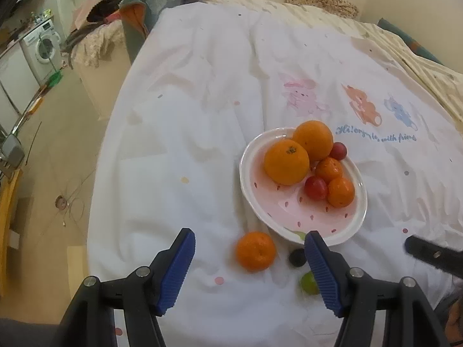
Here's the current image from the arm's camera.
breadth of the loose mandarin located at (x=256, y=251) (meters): 0.05
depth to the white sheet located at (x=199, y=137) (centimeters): 28
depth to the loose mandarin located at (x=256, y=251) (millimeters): 198
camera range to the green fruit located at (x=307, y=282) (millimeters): 198
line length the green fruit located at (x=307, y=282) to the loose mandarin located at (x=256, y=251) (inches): 3
